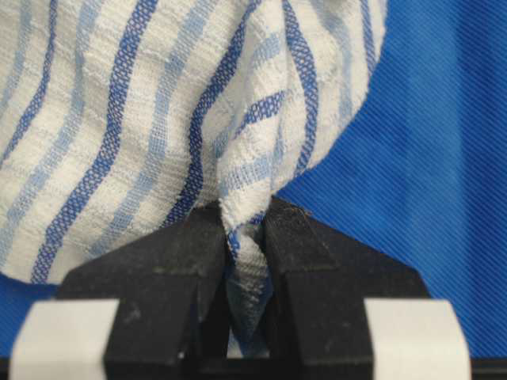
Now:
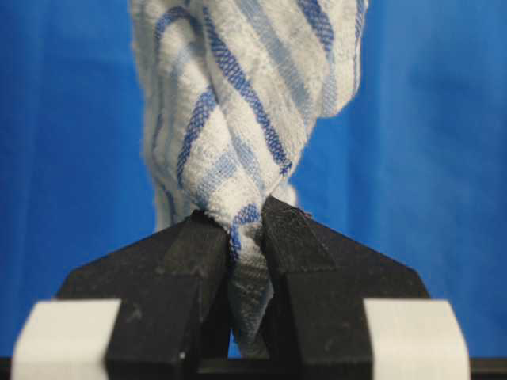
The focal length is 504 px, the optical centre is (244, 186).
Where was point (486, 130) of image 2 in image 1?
out of view
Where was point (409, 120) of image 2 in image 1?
out of view
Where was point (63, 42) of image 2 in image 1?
out of view
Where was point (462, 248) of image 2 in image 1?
on the gripper
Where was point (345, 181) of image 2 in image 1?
out of view
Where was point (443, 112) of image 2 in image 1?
out of view
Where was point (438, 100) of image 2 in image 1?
out of view
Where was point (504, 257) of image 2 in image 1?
on the gripper
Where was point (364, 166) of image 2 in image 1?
out of view
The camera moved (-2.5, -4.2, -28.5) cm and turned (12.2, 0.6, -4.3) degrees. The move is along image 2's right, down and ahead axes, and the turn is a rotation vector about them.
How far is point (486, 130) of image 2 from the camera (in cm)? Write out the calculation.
Same point in image 1: out of view, so can't triangulate
Depth by eye ≈ 48.6 cm
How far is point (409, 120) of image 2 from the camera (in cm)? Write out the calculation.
Same point in image 1: out of view, so can't triangulate
Depth by eye ≈ 48.4 cm
